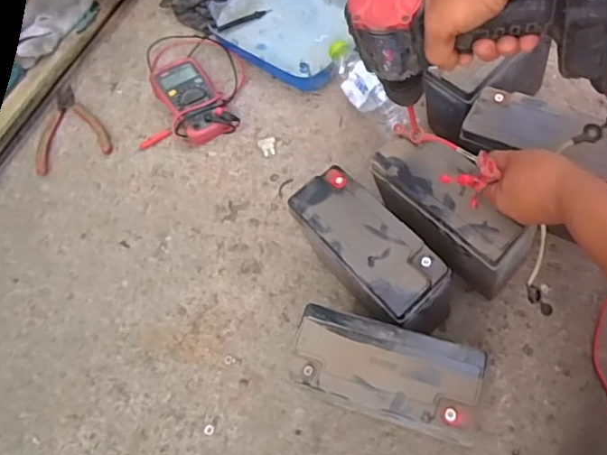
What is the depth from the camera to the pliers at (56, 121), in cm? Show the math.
Opposite edges: (68, 83), (40, 176)
True size across the view: about 14.8 cm
Apparent size = sqrt((68 - 40)^2 + (176 - 83)^2) = 97 px
Focal length: about 530 px
Distance from the camera = focal length * true size / apparent size = 530 * 14.8 / 97 = 80.9 cm
